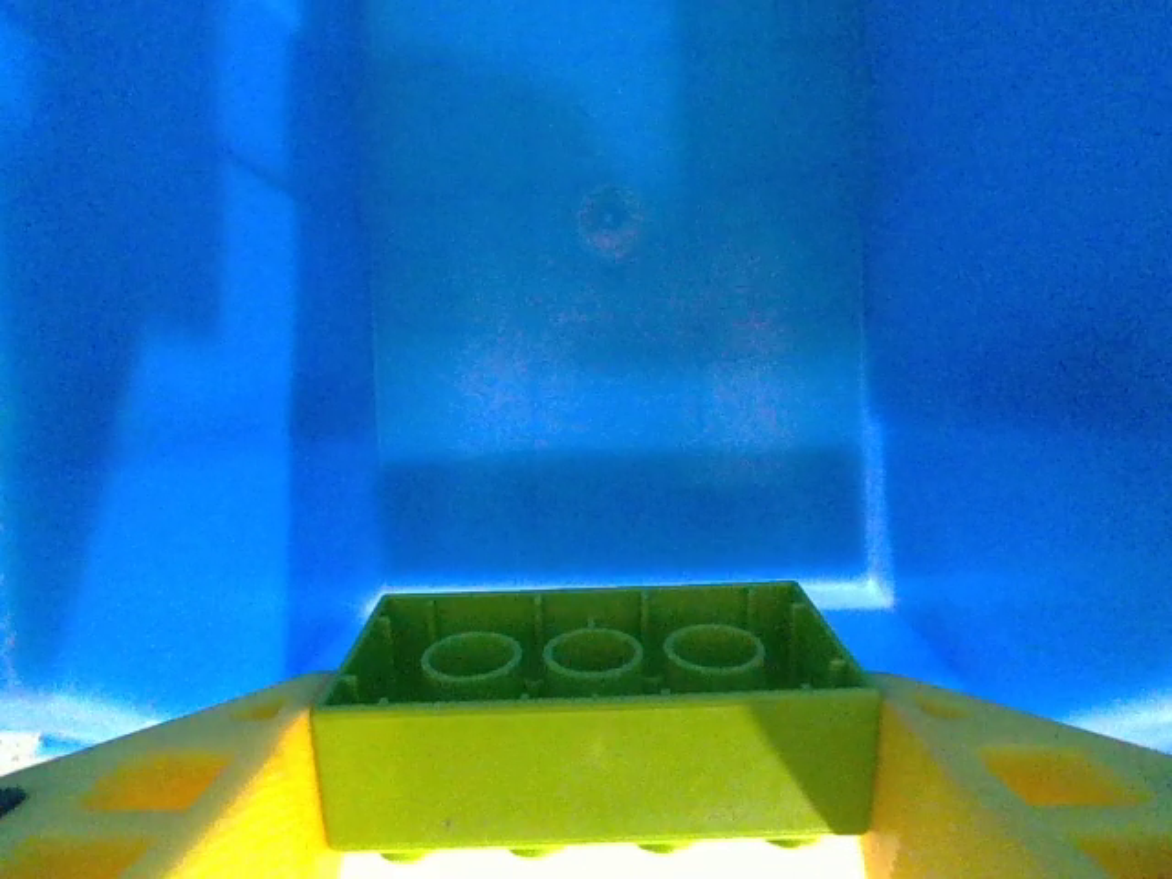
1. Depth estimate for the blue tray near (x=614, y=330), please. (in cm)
18.2 centimetres.
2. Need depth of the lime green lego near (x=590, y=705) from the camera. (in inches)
3.1 inches.
